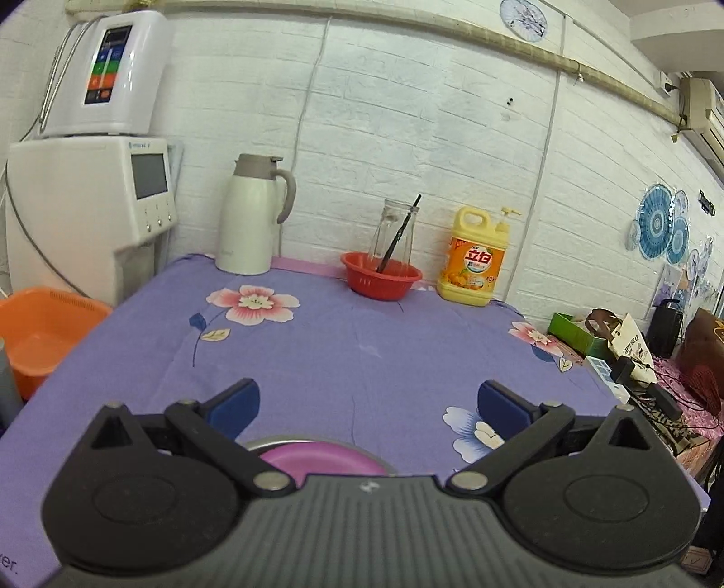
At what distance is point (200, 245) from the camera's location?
769 mm

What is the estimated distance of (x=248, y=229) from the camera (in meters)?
0.650

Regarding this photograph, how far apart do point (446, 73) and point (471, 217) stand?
0.388 metres

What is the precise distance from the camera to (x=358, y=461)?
0.653 feet

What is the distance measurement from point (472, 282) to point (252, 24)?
2.819 feet

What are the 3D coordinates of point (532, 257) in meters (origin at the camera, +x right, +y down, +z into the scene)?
(0.479, -0.132, 0.931)

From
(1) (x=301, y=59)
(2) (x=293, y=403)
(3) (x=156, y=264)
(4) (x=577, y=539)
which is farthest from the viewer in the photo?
(3) (x=156, y=264)

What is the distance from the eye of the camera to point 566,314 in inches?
40.90

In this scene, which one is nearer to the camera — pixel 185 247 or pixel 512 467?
pixel 512 467

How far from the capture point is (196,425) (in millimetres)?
77

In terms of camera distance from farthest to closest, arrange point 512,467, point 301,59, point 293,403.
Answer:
point 301,59 → point 293,403 → point 512,467

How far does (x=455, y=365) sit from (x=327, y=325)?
21.4cm

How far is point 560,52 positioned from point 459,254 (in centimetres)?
73.8

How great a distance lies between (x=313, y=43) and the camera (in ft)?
2.065

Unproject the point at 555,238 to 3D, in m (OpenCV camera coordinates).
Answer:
(0.562, -0.194, 0.921)

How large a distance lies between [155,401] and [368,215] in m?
0.657

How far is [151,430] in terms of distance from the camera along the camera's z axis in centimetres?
7.6

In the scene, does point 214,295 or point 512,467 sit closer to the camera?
point 512,467

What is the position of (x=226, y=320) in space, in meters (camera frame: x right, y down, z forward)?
(-0.222, 0.029, 0.477)

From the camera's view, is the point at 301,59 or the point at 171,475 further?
the point at 301,59

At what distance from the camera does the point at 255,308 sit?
1.770 feet

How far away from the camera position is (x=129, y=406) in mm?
259

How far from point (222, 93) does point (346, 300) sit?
1.918 ft
